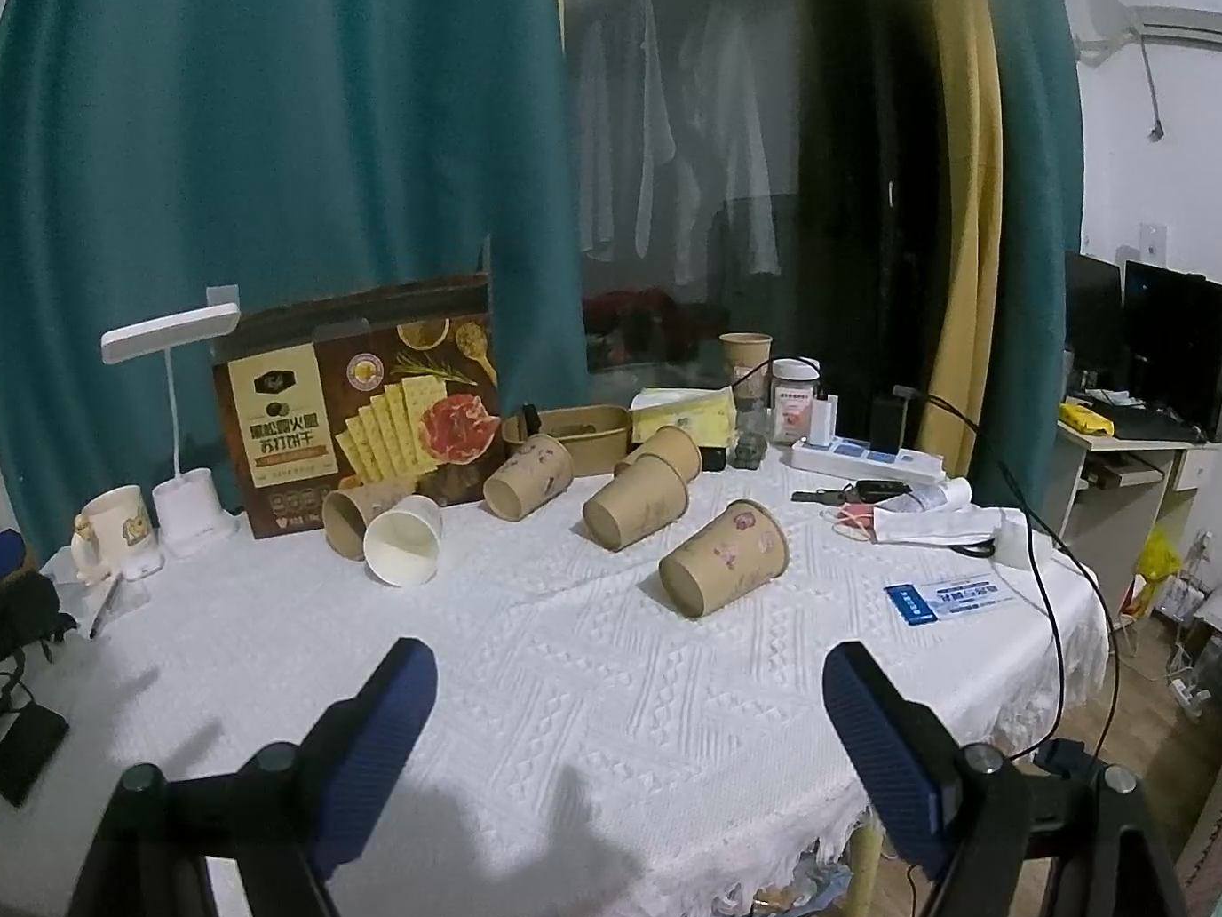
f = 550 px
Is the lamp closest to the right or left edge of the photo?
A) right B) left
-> B
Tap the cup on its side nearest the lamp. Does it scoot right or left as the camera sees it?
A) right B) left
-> A
